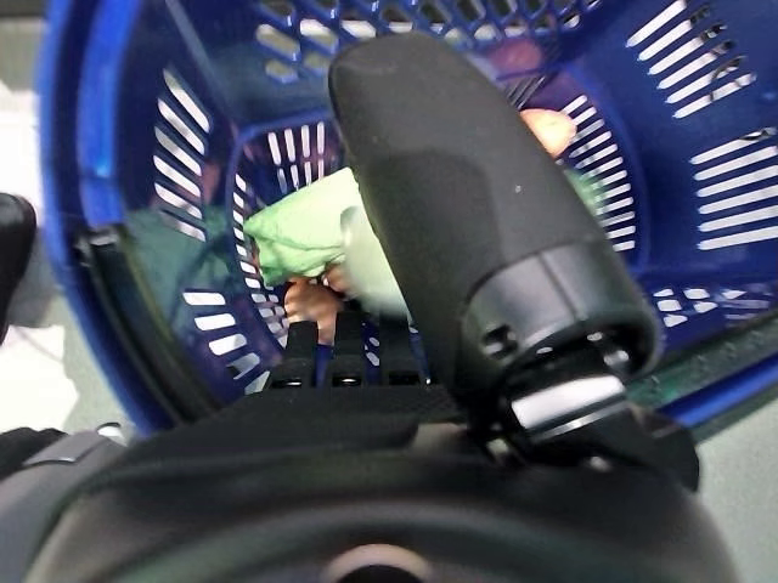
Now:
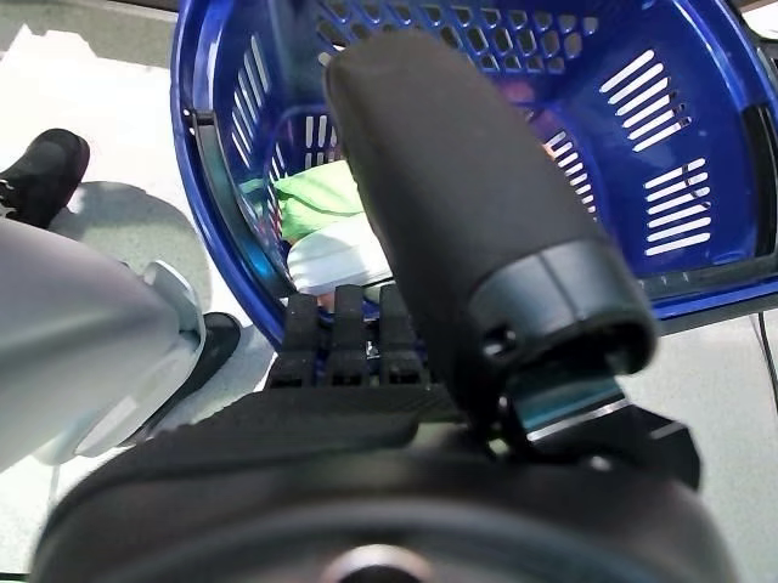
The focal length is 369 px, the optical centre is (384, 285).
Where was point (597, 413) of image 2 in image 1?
on the gripper
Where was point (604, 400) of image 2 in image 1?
on the gripper
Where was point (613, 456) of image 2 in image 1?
on the gripper
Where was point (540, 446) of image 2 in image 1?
on the gripper
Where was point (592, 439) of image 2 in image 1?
on the gripper
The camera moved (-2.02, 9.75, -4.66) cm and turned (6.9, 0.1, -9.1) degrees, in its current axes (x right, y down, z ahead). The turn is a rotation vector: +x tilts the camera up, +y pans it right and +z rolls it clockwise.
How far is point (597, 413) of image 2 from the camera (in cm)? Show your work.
In image 1: it moves with the camera, so can't triangulate
Depth by eye ≈ 5.3 cm
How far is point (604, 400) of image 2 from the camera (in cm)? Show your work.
In image 1: it moves with the camera, so can't triangulate
Depth by eye ≈ 5.4 cm
